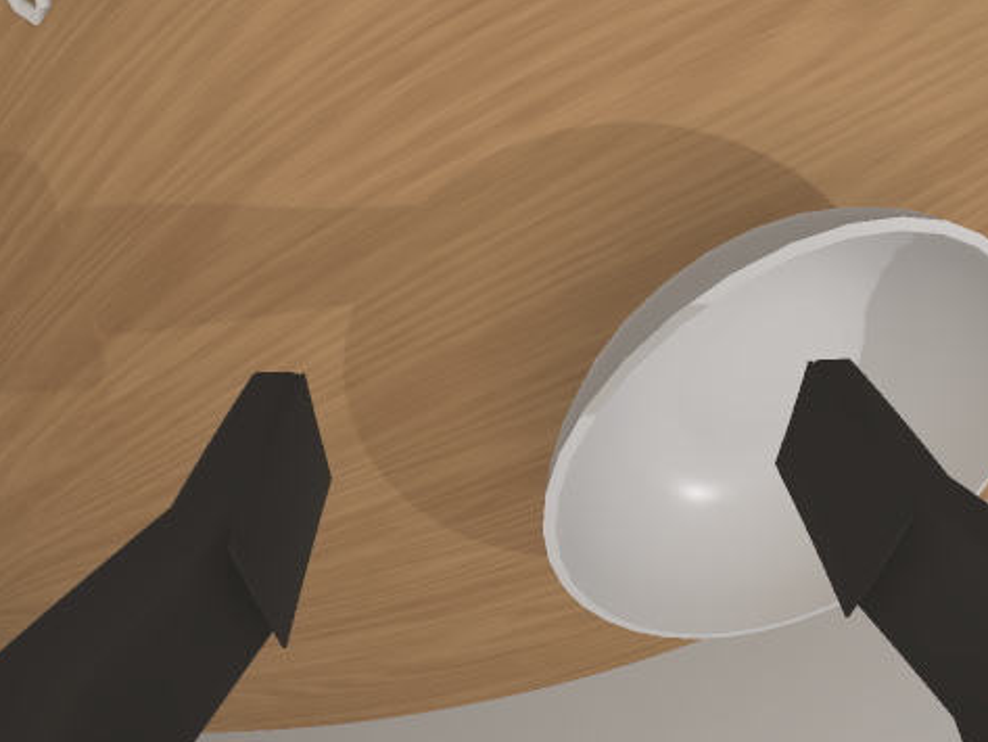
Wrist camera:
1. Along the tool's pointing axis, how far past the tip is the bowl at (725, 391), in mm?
Close to 69 mm.
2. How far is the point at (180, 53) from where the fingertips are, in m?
About 0.128 m.
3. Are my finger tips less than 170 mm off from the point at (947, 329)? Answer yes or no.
Yes
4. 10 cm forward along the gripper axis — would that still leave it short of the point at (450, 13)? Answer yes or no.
No
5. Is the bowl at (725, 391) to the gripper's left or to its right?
Confirmed: right.
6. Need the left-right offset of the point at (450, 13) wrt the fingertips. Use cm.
Just about 2.2 cm to the left.
